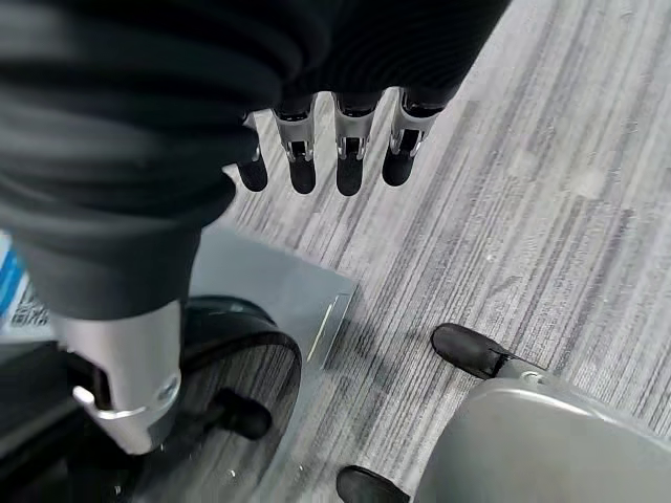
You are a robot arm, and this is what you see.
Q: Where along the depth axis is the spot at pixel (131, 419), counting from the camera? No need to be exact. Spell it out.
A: eighty-one millimetres
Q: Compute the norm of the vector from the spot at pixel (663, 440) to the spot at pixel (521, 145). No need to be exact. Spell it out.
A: five hundred ninety-one millimetres
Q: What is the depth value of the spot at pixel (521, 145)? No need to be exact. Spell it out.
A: six hundred seventeen millimetres
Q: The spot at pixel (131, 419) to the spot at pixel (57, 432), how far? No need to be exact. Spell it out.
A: fifty-four millimetres
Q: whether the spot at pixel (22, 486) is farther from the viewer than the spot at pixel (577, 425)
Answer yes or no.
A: no
